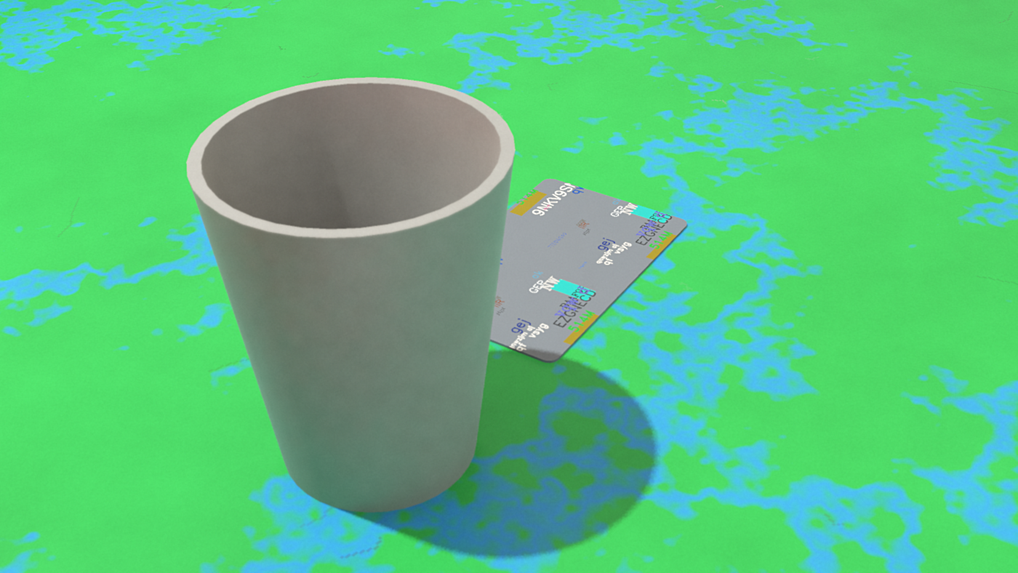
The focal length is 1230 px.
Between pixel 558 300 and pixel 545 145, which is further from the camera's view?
pixel 545 145

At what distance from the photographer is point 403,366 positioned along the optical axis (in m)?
0.26

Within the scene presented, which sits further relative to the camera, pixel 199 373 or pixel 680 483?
pixel 199 373

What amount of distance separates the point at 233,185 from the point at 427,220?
61mm

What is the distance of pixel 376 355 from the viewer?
258mm

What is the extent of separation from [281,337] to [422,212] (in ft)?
0.19

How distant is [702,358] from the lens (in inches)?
13.40

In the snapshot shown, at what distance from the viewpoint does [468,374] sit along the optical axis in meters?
0.28

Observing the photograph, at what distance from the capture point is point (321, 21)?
0.53m

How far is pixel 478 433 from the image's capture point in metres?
0.32

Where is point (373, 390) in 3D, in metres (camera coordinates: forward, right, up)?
(0.265, -0.029, -0.022)

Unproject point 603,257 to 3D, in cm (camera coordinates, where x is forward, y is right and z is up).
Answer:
(38.0, 2.9, 0.9)

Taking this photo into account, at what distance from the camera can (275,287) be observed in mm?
249

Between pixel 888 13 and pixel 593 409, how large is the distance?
0.30 meters

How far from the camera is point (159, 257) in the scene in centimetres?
38.4

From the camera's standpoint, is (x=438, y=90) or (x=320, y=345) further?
(x=438, y=90)

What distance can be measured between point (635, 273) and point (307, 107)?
0.12m
